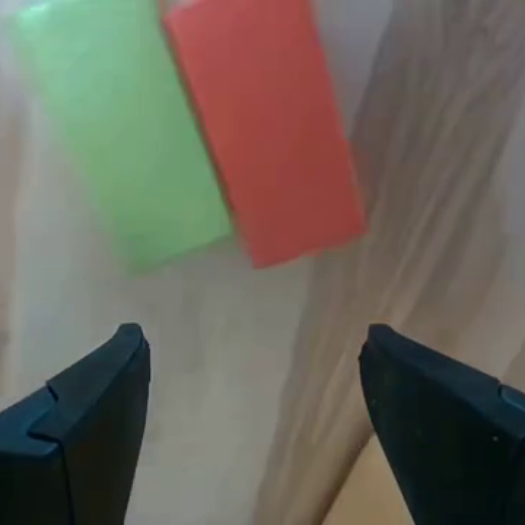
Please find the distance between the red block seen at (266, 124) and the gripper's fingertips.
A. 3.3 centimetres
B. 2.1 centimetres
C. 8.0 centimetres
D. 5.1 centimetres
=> D.
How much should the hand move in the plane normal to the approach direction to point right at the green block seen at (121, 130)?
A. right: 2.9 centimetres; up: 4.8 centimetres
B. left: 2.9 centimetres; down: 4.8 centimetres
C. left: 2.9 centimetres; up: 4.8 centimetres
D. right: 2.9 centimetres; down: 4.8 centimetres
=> C.
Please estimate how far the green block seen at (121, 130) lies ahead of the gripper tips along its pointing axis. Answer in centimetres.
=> 0.9 centimetres.
